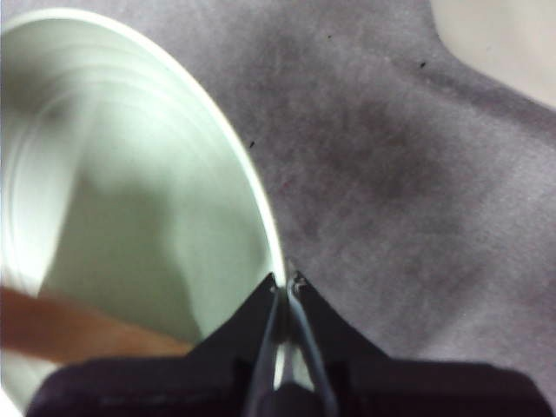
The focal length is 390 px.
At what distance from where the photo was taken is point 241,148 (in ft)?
0.41

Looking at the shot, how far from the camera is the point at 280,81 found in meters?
0.28

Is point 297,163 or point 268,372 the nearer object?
point 268,372

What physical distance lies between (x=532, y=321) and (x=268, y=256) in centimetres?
12.6

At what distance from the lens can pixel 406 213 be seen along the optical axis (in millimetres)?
215

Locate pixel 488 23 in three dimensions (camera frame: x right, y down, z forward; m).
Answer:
(0.089, -0.080, 0.172)

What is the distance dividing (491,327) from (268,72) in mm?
216

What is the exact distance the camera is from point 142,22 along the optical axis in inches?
14.75

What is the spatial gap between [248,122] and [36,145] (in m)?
0.14

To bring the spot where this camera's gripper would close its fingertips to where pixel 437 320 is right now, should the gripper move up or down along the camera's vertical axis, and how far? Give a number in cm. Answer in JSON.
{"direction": "down", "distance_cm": 3.1}

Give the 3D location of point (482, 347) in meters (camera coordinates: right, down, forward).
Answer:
(0.092, 0.066, 0.184)

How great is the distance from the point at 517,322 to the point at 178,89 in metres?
0.18

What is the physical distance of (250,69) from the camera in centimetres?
29.7

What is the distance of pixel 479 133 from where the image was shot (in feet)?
0.67

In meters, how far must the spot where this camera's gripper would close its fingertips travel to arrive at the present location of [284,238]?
0.11

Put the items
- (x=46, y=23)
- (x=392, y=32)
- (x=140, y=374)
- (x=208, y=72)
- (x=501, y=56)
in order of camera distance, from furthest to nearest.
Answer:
(x=208, y=72) > (x=392, y=32) > (x=501, y=56) > (x=46, y=23) > (x=140, y=374)

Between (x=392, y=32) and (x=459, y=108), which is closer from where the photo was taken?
(x=459, y=108)

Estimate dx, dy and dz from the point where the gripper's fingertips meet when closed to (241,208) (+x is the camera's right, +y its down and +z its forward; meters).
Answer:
(-0.017, -0.026, 0.020)

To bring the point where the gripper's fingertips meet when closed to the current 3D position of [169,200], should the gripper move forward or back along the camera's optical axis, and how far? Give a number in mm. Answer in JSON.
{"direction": "forward", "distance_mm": 40}

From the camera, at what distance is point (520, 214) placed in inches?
7.38

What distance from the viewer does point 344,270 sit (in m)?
0.22

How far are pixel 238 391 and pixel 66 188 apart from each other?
166 mm

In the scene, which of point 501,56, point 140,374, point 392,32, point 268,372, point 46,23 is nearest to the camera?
point 140,374

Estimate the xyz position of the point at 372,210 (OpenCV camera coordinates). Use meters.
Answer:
(0.050, 0.002, 0.224)

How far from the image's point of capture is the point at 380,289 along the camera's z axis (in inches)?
8.39

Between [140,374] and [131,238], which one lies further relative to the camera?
[131,238]

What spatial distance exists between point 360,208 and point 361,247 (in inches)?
0.88
